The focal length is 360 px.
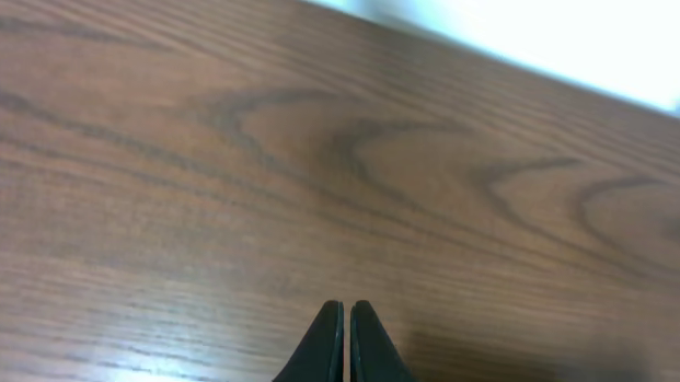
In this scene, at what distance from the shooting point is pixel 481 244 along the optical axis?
269mm

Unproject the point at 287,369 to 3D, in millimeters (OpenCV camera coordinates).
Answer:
(-9, 30, 60)

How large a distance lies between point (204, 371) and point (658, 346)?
35.9 cm

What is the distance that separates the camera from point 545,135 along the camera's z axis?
0.960 feet

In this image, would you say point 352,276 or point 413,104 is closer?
point 352,276

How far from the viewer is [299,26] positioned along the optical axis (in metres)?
0.261

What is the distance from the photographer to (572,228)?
28.7cm

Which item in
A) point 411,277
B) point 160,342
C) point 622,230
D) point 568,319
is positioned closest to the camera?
point 160,342

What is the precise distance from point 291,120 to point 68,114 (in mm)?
139

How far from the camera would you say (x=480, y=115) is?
0.925 ft

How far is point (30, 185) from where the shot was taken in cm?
21.4

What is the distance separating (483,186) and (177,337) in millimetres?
238

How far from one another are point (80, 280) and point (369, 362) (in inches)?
8.73

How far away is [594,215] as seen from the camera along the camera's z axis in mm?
293

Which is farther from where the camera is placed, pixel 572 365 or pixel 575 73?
pixel 575 73

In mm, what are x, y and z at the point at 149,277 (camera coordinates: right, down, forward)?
(-118, 54, 220)

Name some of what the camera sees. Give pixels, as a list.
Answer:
- pale blurred band (562, 41)

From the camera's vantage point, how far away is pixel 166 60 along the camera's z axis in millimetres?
239
